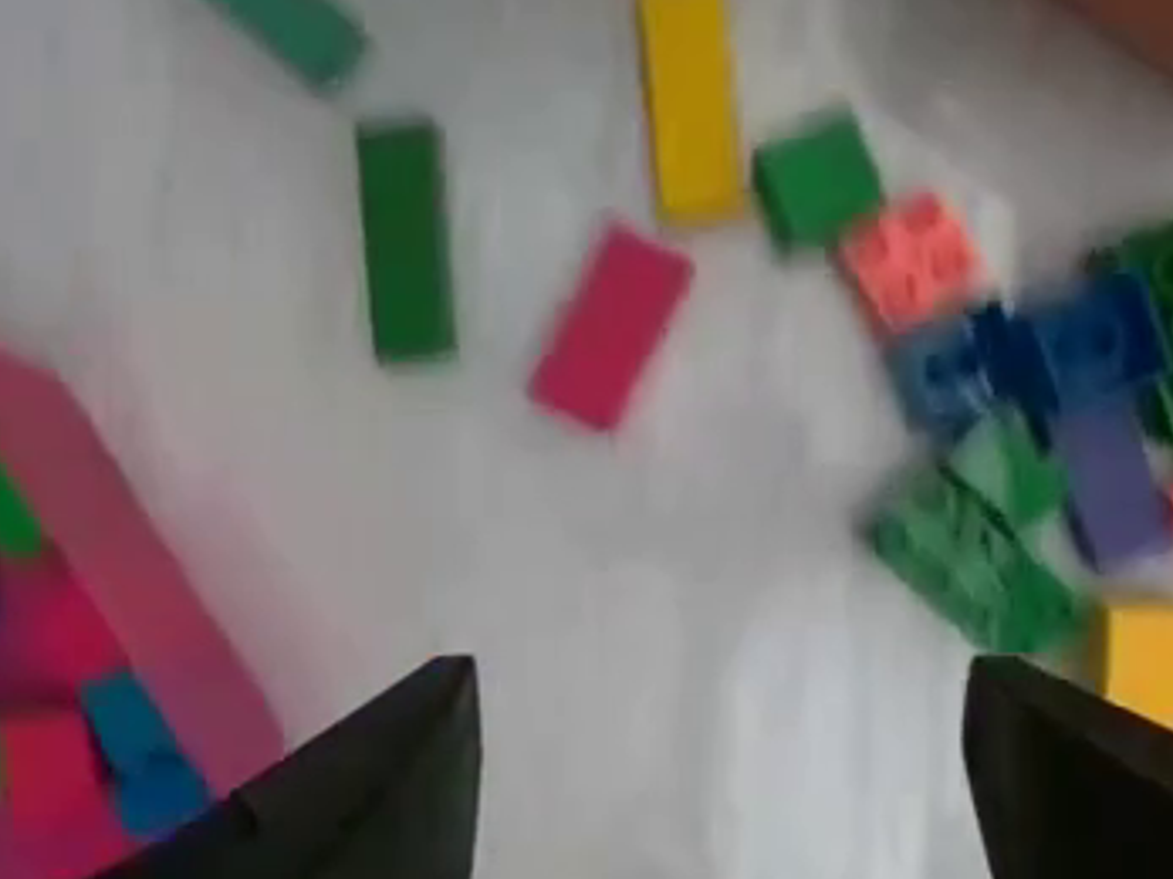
(1) How wide does the pink block at x=613, y=326 measure?
Solution: about 0.029 metres
(2) How wide does the green brick at x=400, y=143 measure?
Solution: about 0.025 metres
(3) how long the green brick at x=400, y=143 is?
Solution: about 0.072 metres
(4) how long is the thing, the pink block at x=613, y=326
Solution: about 0.057 metres
